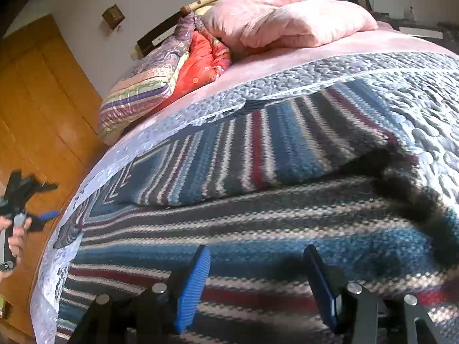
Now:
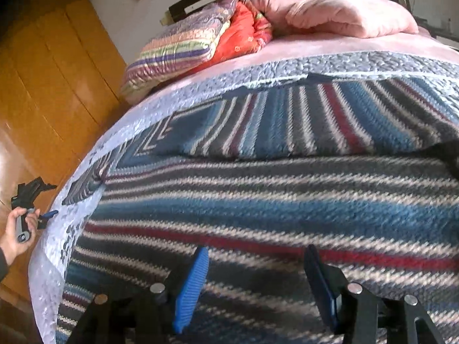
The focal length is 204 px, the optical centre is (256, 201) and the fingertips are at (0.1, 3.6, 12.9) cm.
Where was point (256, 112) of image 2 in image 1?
[189, 155]
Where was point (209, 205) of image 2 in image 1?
[149, 250]
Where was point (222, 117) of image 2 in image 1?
[164, 164]
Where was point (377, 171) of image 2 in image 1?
[282, 205]
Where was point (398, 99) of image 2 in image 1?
[323, 113]
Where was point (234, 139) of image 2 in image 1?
[167, 187]
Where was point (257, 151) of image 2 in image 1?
[181, 198]
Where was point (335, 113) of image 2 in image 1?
[254, 145]
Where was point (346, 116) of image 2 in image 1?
[263, 146]
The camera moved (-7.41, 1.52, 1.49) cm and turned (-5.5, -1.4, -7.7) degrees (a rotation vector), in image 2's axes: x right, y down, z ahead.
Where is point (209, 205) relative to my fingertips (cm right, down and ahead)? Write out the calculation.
Match in image 1: (149, 250)
Lens distortion: too large to triangulate
Depth by eye ~ 18.1 cm
Right of the camera = (x - centre x) * depth / focal length = (209 - 256) * 18.1 / 204 = -4.2 cm
Down from the camera = (y - centre y) * depth / focal length = (205 - 201) * 18.1 / 204 = 0.4 cm
From the fingertips = (right, down, depth) - fingertips = (-4.2, 0.4, 18.1) - (0.1, 3.6, 12.9) = (-4.3, -3.2, 5.2) cm
If I closed now, would that point be between the fingertips? no
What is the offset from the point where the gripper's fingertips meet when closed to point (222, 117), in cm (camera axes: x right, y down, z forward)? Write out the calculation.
Match in image 1: (164, 164)
Lens distortion: too large to triangulate
Depth by eye ~ 26.7 cm
Right of the camera ~ -4.7 cm
Down from the camera ~ -11.7 cm
From the fingertips = (right, down, depth) - fingertips = (-4.7, -11.7, 26.7) - (0.1, 3.6, 12.9) = (-4.8, -15.3, 13.8) cm
If I closed now, would that point be between the fingertips? no
